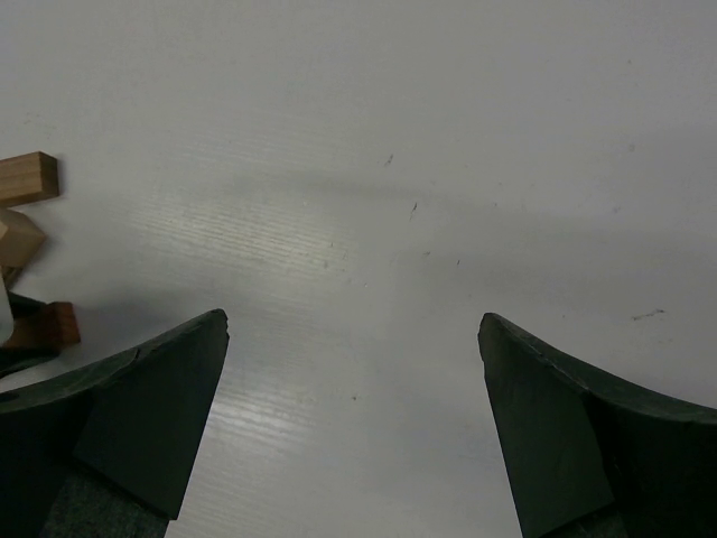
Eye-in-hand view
[request] Which is further off, point (634, 222) or point (169, 131)?
Options: point (634, 222) | point (169, 131)
[reply] point (169, 131)
[request] what is distance of point (561, 175) to the camera
Options: 1.241 m | 0.268 m | 0.577 m
[reply] 0.268 m
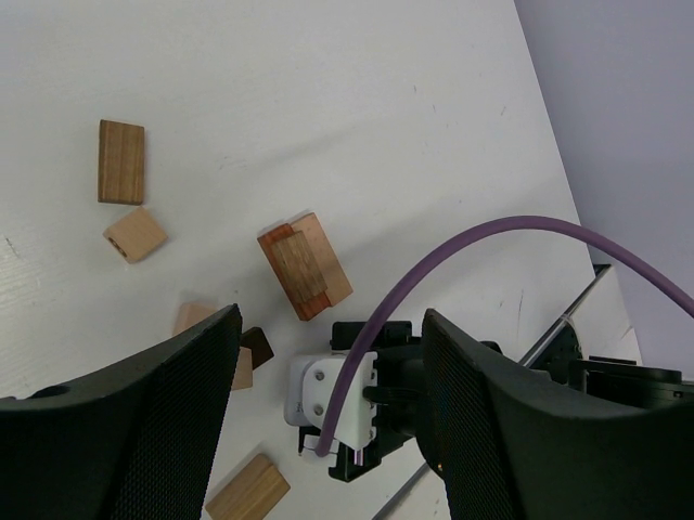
[request] what is distance of point (42, 21) to the camera
Options: 0.595 m | 0.301 m
[reply] 0.301 m
